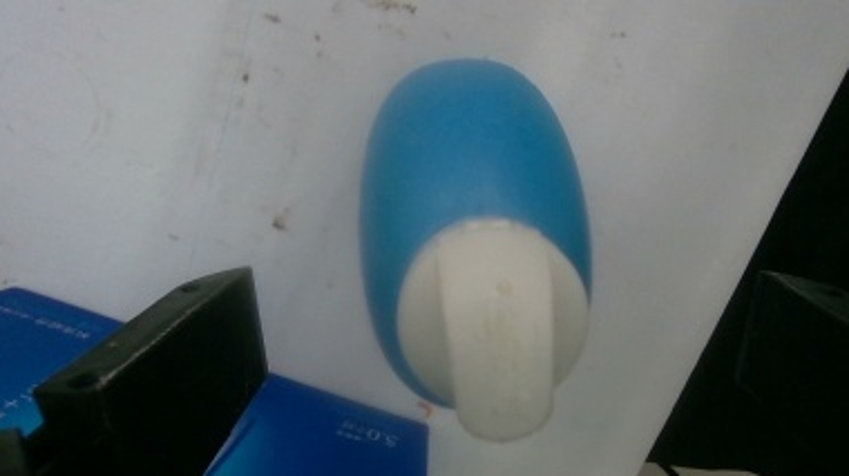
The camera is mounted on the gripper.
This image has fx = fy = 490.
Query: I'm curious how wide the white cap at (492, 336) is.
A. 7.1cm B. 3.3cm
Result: B.
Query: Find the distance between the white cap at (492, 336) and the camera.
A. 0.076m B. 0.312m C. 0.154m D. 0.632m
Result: A.
